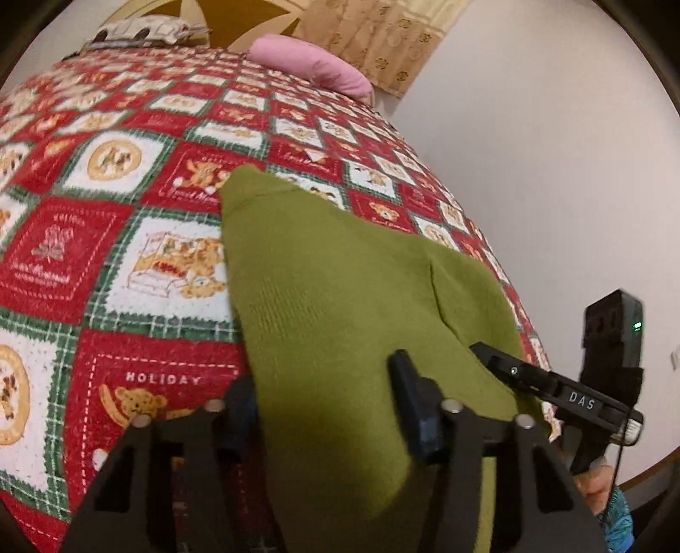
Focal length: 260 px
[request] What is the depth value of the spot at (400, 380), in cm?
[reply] 9 cm
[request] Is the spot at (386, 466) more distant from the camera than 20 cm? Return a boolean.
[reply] False
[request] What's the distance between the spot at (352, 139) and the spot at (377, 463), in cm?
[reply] 46 cm
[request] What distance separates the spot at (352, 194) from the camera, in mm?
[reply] 255 mm
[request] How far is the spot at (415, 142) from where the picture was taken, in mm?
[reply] 1451 mm
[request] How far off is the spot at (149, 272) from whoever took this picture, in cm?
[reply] 10 cm
